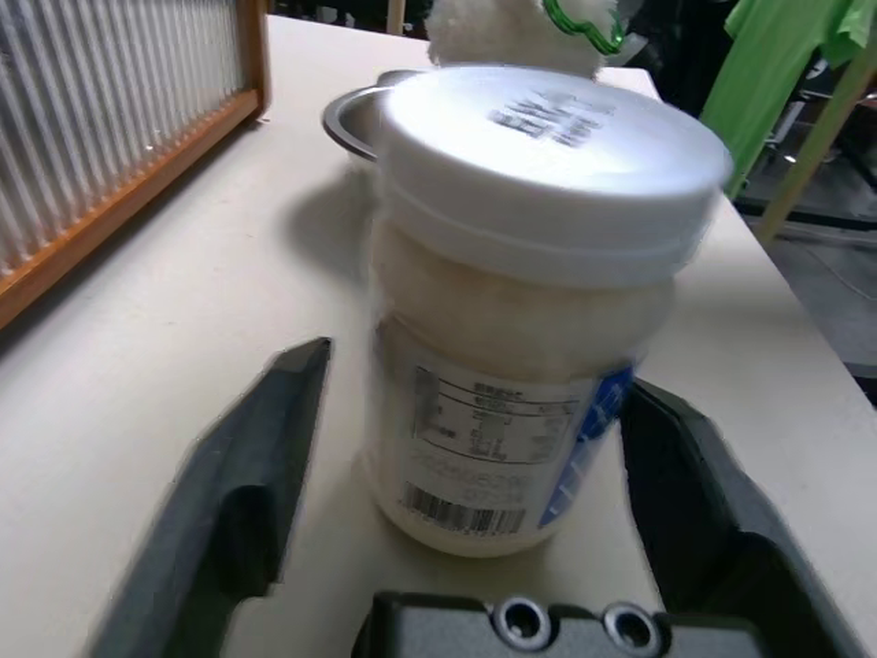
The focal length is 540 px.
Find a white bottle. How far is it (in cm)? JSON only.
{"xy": [546, 198], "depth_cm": 6.9}
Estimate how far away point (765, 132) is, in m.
0.885
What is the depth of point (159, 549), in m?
0.061
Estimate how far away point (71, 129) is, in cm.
19.3
